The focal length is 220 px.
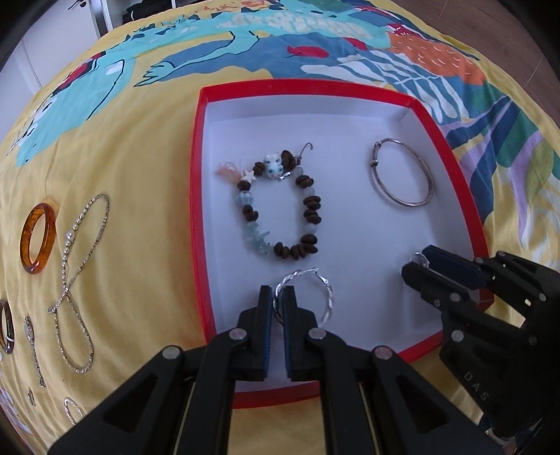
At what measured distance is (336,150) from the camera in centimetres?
16.4

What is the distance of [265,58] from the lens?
21.6 centimetres

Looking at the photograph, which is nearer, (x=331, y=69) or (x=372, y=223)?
(x=372, y=223)

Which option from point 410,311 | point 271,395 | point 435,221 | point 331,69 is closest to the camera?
point 271,395

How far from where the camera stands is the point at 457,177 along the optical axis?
13.7 centimetres

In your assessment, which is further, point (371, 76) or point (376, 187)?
point (371, 76)

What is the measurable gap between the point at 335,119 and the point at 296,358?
0.188 m

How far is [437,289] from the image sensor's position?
10.1 cm

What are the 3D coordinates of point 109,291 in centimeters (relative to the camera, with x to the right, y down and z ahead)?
(-11.7, 4.3, 10.9)

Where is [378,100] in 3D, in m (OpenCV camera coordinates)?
(0.095, -0.123, 0.165)

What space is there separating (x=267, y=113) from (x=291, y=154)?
5.0 centimetres

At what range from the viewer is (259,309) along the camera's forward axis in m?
0.095

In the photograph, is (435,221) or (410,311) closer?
(410,311)

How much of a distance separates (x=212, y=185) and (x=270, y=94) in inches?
3.46

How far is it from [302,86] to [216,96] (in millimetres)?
69

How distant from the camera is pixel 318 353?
6.9cm

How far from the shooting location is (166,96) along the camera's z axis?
0.580ft

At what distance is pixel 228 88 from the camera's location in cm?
13.7

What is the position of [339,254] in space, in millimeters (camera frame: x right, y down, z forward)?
(38, 17, 133)

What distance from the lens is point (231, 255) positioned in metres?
0.126

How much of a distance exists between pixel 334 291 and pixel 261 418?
9.2cm

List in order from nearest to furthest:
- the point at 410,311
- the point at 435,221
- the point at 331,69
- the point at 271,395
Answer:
the point at 271,395
the point at 410,311
the point at 435,221
the point at 331,69

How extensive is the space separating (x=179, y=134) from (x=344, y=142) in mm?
142
